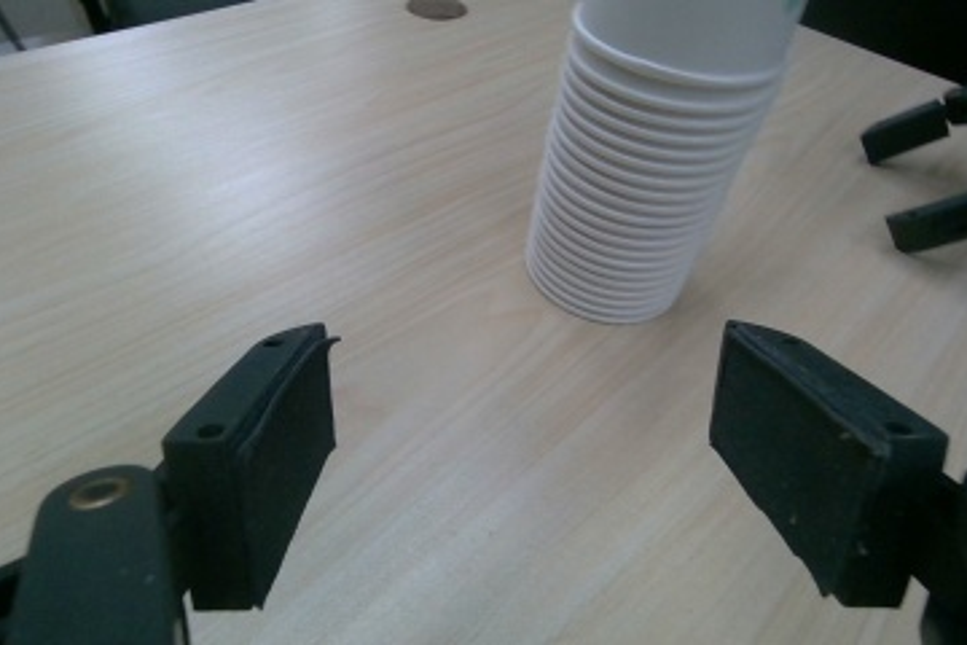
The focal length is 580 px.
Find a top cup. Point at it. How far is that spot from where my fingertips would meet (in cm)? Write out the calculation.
Where the fingertips would meet: pixel (520, 356), depth ≈ 11.2 cm
Top cup: pixel (715, 44), depth ≈ 16.4 cm
Ahead = object depth − fingertip depth = 16.4 − 11.2 = 5.2 cm
Right of the fingertips ≈ 6.1 cm
Down from the fingertips ≈ -8.5 cm
Total distance = √(ahead² + right² + down²) = √(5.2² + 6.1² + (-8.5)²) = 11.7 cm
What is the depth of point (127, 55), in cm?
37.1
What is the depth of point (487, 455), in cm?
20.2
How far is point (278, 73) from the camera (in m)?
0.37
